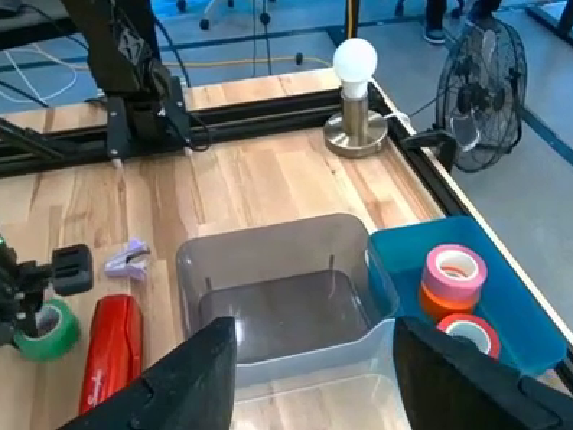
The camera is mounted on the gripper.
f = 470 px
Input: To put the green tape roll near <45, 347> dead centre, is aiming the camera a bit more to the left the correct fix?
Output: Yes.
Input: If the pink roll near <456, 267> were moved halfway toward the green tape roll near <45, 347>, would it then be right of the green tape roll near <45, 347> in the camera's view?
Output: Yes.
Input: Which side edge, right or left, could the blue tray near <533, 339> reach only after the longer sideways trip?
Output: Left.
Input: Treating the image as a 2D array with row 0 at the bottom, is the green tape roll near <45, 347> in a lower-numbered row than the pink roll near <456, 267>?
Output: Yes.
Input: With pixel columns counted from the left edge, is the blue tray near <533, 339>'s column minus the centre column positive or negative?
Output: Positive.
